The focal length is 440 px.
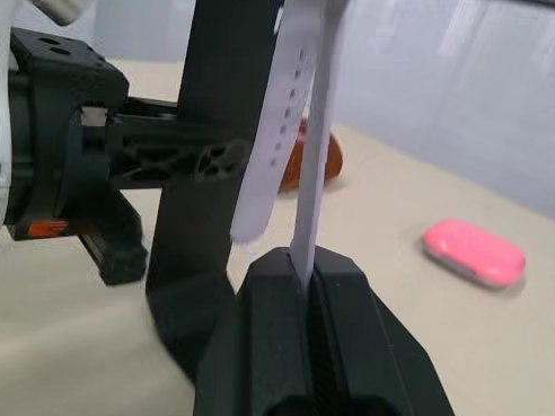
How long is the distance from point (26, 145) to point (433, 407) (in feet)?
0.378

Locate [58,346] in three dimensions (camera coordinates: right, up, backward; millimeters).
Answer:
(-97, -61, -186)

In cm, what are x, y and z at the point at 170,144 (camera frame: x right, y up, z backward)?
(-3.6, 2.1, -14.9)

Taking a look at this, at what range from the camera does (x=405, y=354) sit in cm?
6.7

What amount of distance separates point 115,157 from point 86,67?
0.028m

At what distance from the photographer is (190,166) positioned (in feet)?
0.522

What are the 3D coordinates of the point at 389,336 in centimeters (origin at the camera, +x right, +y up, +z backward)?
(1.7, -2.0, -6.9)

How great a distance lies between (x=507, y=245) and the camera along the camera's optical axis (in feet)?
1.256

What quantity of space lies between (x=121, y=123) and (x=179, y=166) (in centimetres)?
2.9

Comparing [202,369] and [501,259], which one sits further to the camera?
[501,259]

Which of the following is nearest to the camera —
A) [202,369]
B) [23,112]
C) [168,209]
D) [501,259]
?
[202,369]

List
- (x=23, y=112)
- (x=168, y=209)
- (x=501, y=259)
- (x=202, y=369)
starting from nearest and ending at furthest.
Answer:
(x=202, y=369) < (x=23, y=112) < (x=168, y=209) < (x=501, y=259)

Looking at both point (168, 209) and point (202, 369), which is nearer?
point (202, 369)

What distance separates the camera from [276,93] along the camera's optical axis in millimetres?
161

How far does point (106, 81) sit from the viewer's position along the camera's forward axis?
0.421 feet

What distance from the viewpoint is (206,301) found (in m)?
0.225

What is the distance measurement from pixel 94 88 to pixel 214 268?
12.5cm

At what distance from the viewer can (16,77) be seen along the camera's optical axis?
0.114m

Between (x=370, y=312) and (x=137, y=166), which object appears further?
(x=137, y=166)

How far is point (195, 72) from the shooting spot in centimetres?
15.9

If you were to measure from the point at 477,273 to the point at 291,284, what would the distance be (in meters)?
0.323

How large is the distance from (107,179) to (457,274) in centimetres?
30.2

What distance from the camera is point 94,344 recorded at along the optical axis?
19.3 cm
